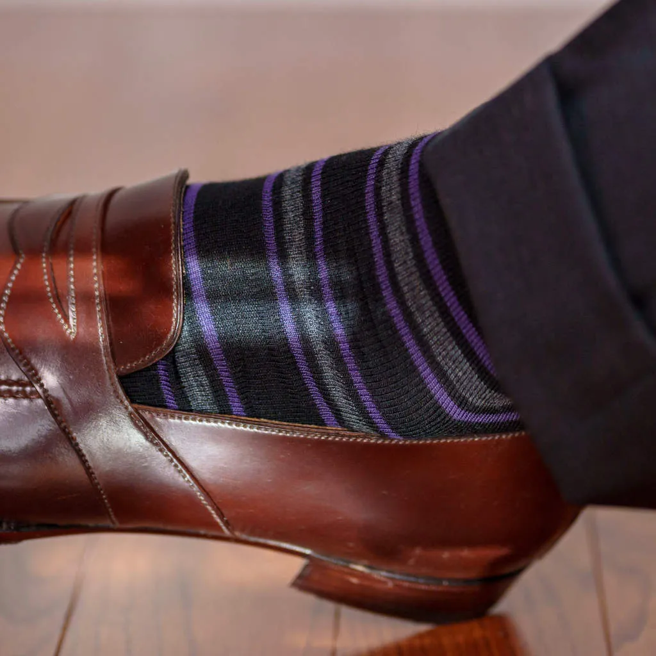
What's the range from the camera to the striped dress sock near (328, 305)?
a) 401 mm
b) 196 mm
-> a
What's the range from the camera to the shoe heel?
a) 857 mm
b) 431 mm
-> b
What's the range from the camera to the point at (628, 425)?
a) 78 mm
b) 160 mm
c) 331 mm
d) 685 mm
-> c
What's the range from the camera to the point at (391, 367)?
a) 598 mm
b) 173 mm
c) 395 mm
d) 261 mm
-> c
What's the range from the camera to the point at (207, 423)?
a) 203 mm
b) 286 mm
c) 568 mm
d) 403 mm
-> d
